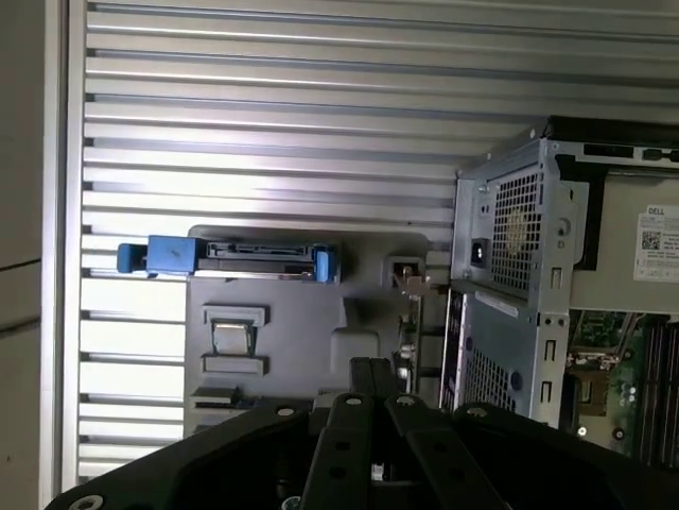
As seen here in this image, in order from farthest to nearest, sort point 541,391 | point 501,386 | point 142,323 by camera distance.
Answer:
point 142,323, point 501,386, point 541,391

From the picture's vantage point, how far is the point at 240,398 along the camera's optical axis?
37.7cm

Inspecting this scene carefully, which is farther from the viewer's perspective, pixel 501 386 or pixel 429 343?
pixel 429 343

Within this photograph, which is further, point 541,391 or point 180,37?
point 180,37

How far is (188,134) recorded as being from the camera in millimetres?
378

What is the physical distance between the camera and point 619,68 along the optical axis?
37.6cm

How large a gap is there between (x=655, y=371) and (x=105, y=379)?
0.507 meters

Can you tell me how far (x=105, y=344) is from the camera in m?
0.387

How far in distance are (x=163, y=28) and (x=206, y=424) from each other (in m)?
0.357

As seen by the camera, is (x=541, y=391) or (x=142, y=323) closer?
(x=541, y=391)

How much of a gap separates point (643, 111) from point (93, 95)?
500 mm

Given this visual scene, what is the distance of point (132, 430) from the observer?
1.286 feet

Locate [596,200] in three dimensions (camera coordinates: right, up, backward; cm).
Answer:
(13.4, 3.1, -21.7)

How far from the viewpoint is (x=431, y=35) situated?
374 millimetres

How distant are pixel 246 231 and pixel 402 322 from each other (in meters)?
0.162

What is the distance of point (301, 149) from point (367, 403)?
0.300 meters

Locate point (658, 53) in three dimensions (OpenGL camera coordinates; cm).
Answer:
(28.7, 18.6, -37.5)

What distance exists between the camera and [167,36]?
0.372 m

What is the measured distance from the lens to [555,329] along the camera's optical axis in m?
0.217

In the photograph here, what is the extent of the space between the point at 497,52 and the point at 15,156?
133.6cm

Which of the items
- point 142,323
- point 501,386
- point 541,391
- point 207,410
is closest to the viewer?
point 541,391

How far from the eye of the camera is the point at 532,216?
0.256 m

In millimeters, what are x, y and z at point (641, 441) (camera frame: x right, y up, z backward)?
(277, -167, -382)
